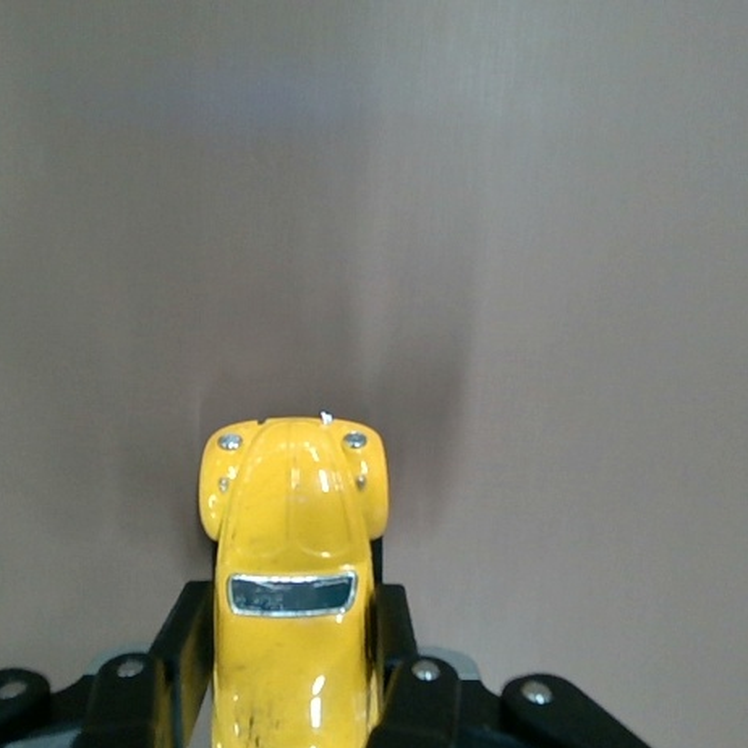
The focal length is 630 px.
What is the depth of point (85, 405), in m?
0.170
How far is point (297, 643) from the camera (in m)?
0.141
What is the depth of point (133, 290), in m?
0.167
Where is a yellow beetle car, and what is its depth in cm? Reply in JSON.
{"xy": [293, 489], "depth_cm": 14.8}
